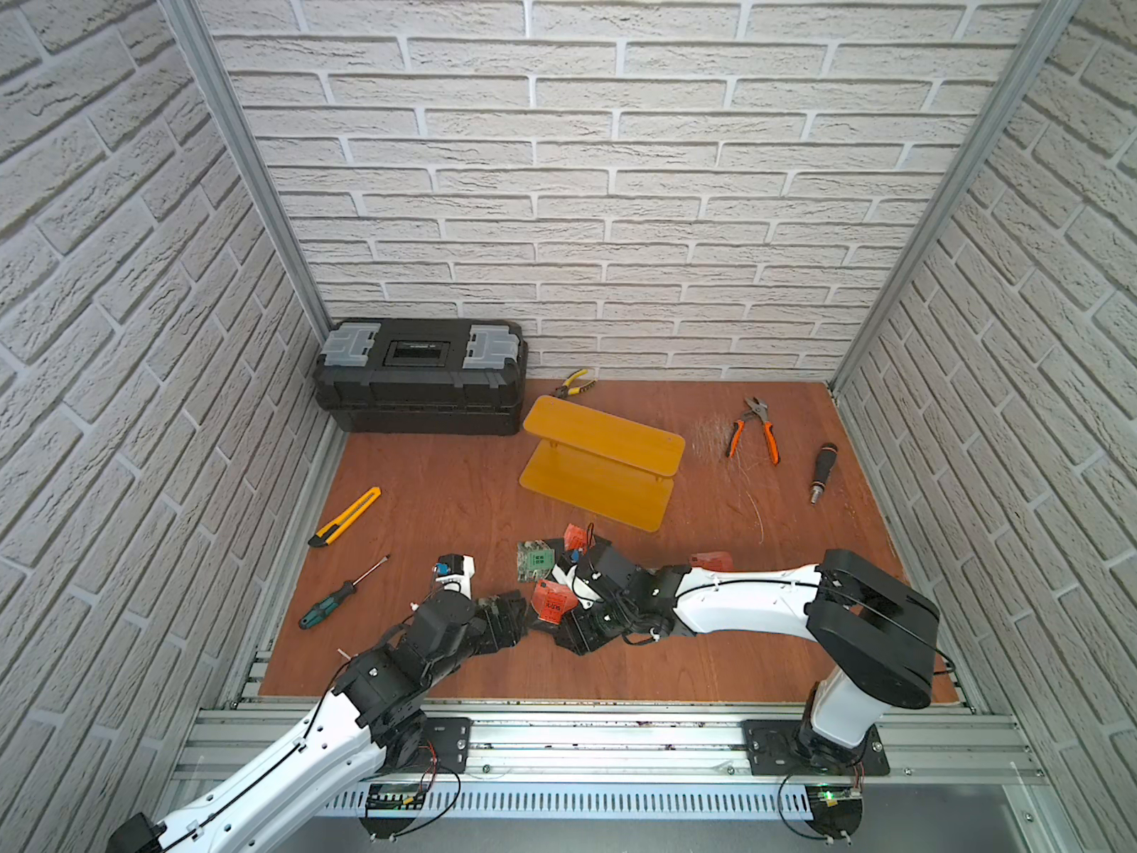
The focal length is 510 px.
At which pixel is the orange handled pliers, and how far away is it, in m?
(756, 409), 1.167 m
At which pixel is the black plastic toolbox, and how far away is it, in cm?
(393, 374), 100.7 cm
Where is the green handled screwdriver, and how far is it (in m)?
(319, 611), 0.858 m
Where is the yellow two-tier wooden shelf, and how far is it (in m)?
(588, 458), 0.942 m
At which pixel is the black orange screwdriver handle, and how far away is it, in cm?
(826, 458), 107.8 cm
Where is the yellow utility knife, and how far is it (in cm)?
(326, 534), 96.1 cm
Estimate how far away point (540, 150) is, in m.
0.860
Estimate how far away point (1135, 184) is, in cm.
60.8
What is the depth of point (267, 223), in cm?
92.7
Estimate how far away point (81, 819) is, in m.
0.587
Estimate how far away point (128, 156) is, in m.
0.633
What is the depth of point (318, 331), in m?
1.113
